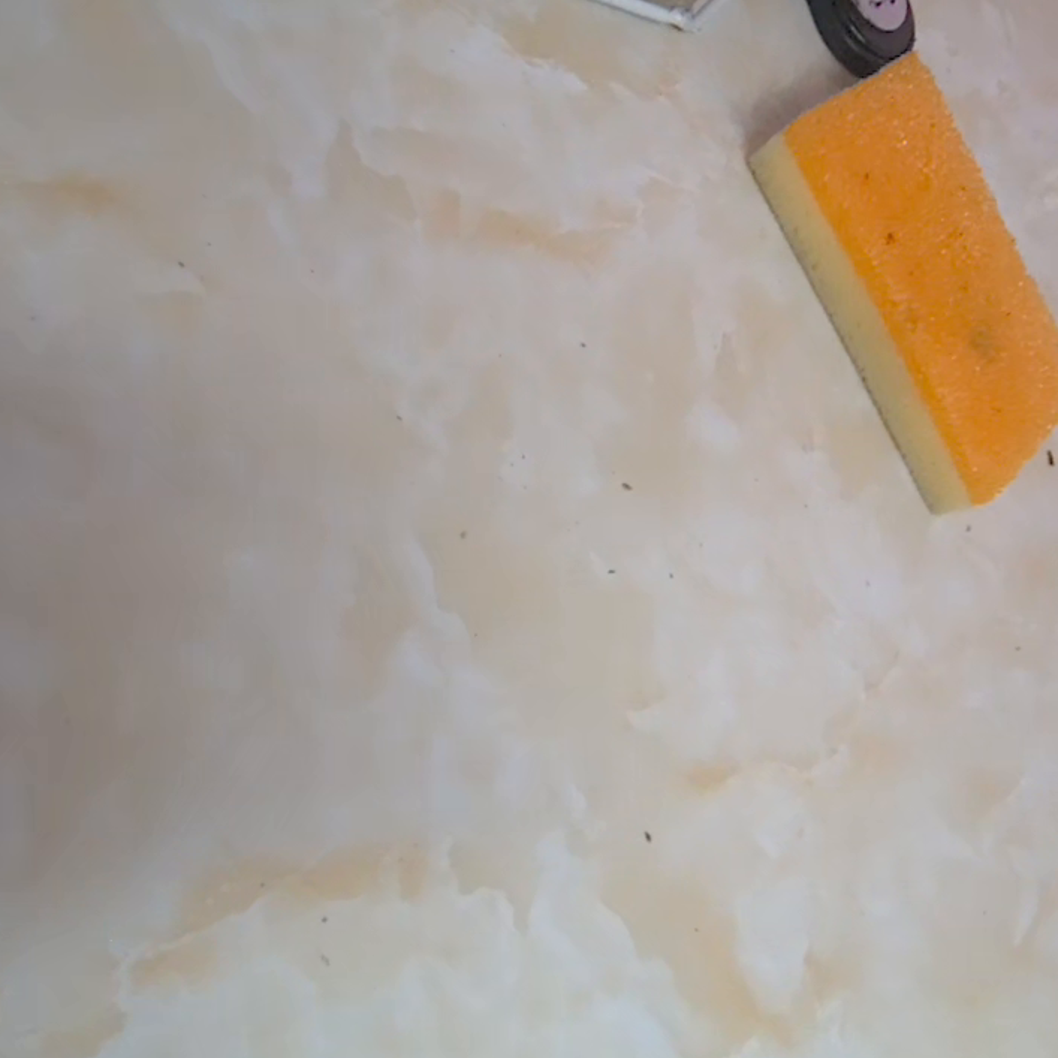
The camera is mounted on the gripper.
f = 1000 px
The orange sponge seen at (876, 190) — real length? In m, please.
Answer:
I'd put the orange sponge seen at (876, 190) at 0.115 m.
